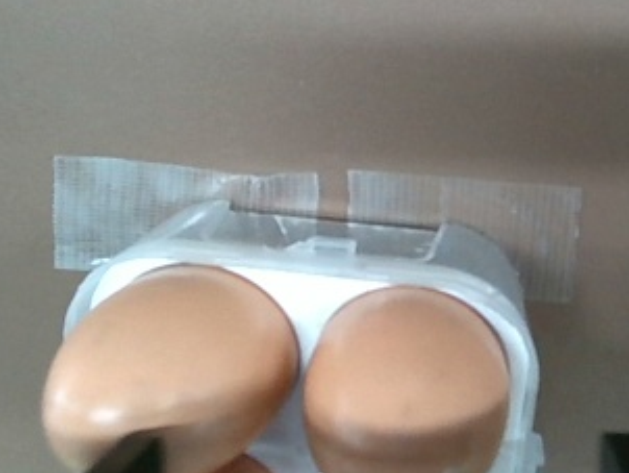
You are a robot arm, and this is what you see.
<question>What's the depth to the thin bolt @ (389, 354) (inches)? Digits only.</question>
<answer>no thin bolt in view</answer>
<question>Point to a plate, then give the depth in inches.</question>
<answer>not in this picture</answer>
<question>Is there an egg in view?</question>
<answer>yes</answer>
